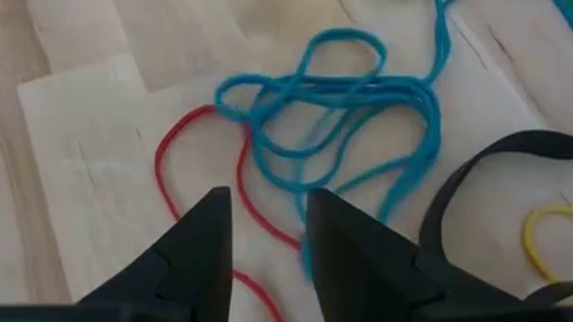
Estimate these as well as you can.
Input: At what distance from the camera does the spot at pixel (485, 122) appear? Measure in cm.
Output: Somewhere near 18.4 cm.
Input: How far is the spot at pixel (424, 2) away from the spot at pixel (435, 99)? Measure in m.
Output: The distance is about 0.049 m.
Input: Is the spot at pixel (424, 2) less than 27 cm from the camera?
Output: Yes
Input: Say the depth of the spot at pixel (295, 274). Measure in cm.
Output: Estimated at 15.1 cm.
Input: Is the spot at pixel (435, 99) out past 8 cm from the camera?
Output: Yes
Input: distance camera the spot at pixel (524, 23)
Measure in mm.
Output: 205 mm.
